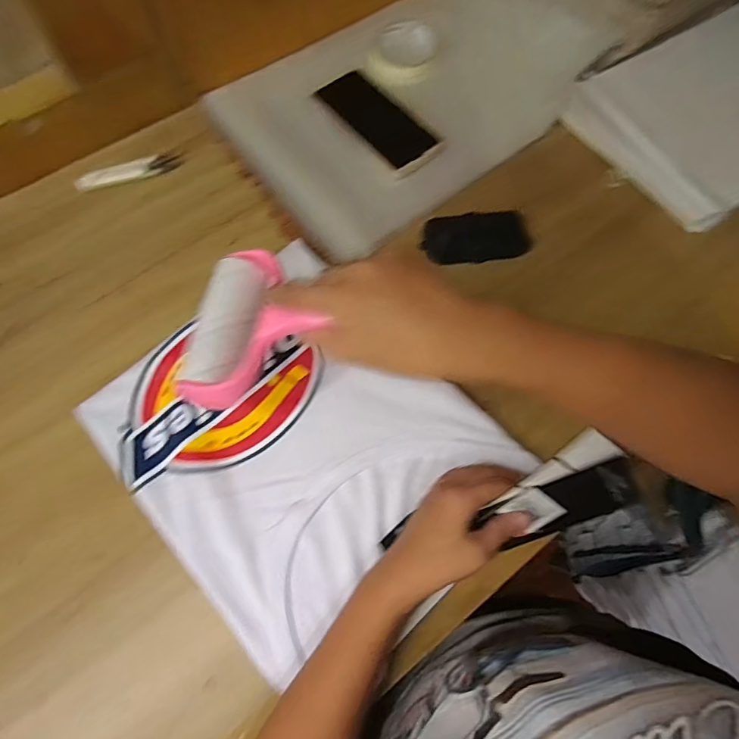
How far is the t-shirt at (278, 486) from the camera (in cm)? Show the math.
Edges: (218, 612), (464, 392)
True span parallel to the image plane ≈ 28.5 cm
Apparent span = √((464 − 218)² + (612 − 392)²) = 330 px
Focal length ≈ 490 px
Depth = focal length × true span ÷ apparent span = 490 × 28.5 ÷ 330 = 42.3 cm
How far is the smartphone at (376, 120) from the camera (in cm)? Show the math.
Edges: (334, 79), (422, 159)
True span parallel to the image plane ≈ 13.7 cm
Apparent span = √((422 − 334)² + (159 − 79)²) = 119 px
Depth = focal length × true span ÷ apparent span = 490 × 13.7 ÷ 119 = 56.4 cm
